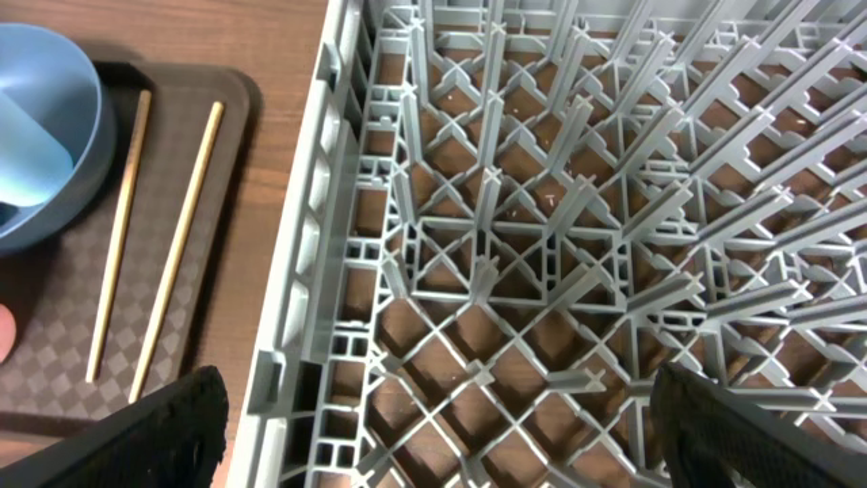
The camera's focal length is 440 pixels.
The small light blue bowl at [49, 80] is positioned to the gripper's left.
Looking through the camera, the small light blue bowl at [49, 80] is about 364 millimeters away.
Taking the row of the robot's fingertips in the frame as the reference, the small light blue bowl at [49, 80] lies above it.
